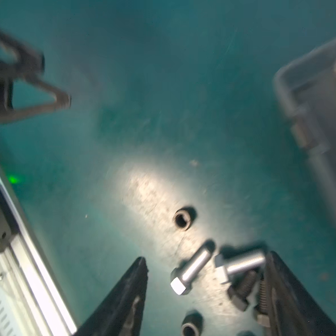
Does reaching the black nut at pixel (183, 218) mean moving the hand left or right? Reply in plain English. Compared with the jaws, the black nut at pixel (183, 218) is off to the left.
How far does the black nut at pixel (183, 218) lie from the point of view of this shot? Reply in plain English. Seen from the camera, the black nut at pixel (183, 218) lies at a depth of 22.1 cm.
